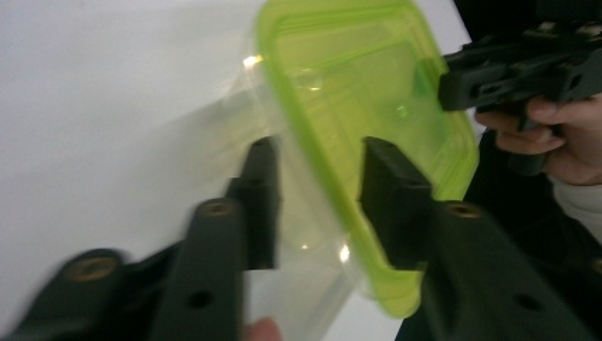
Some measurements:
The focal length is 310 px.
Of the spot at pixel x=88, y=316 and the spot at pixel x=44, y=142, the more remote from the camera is the spot at pixel x=44, y=142.
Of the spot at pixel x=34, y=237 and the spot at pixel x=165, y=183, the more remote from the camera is the spot at pixel x=165, y=183.
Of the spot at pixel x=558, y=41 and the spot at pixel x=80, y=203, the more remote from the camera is the spot at pixel x=558, y=41.
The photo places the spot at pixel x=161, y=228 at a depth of 4.1 inches.
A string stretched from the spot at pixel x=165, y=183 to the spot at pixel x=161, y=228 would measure 0.6 inches.
